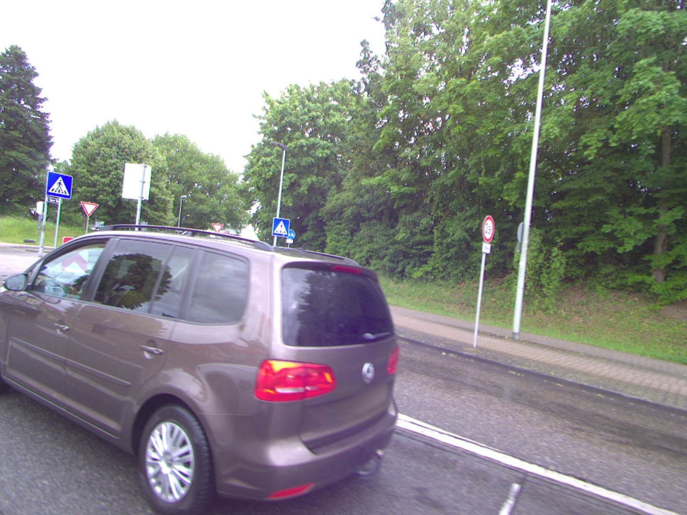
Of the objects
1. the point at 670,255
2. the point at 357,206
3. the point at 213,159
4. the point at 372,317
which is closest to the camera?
the point at 372,317

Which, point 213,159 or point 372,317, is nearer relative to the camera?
point 372,317

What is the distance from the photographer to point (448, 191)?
22.0 metres

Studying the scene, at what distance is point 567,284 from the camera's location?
16462mm

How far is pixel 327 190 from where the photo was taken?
3020 centimetres

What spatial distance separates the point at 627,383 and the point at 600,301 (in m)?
8.35

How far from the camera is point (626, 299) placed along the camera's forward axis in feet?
48.4

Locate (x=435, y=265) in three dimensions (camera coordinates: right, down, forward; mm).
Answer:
(4358, 372, 19960)

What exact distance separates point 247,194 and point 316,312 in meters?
39.2

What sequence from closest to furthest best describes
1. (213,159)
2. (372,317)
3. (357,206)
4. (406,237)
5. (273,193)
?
(372,317) < (406,237) < (357,206) < (273,193) < (213,159)

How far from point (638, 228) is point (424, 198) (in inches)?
359

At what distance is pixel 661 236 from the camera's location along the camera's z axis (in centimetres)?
1412

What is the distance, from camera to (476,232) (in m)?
19.3

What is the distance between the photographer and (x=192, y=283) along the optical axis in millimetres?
2610

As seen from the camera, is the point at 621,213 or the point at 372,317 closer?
the point at 372,317

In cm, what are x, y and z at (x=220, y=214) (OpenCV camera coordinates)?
(-2061, -689, 7159)

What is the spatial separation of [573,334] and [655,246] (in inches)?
164

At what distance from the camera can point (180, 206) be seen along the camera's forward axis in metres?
75.5

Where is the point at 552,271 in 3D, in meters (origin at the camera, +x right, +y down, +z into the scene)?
(7.75, 0.51, 15.63)

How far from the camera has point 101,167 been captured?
4823 centimetres

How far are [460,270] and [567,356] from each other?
9328 millimetres

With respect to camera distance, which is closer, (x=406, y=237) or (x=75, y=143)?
(x=406, y=237)

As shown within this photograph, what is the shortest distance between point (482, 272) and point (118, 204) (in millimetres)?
46336
